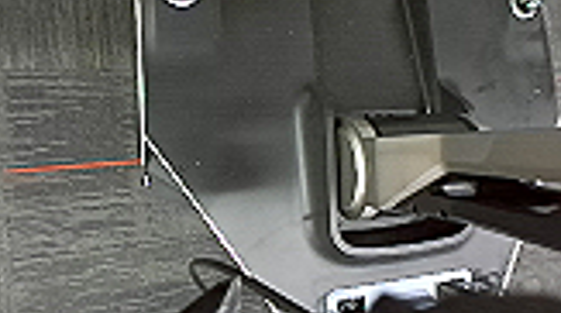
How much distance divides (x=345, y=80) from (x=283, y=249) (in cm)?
26.8

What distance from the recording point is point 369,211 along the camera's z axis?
0.35 m

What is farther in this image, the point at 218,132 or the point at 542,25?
the point at 542,25

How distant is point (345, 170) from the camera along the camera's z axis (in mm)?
380

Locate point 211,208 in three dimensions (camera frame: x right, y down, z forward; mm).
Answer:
(-87, 65, 388)

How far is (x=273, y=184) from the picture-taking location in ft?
1.34

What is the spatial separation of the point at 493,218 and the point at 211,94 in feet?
1.07

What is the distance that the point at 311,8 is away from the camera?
0.49 metres

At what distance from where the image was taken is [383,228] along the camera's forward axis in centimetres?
45.7

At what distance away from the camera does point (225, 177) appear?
39.5 centimetres

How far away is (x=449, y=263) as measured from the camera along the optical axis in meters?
0.46

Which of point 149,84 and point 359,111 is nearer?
point 149,84

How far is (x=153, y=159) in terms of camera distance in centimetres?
38.4

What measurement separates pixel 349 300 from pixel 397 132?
23.3cm

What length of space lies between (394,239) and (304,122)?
0.20 meters

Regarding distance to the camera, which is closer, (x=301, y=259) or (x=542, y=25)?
(x=301, y=259)

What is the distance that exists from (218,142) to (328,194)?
0.16 m

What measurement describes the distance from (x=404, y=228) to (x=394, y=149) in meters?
0.20

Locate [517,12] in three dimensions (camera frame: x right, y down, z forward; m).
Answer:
(0.397, -0.242, 0.520)

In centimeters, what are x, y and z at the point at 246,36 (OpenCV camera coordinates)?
(-4.6, -16.2, 41.8)

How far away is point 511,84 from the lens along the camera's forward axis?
511 mm
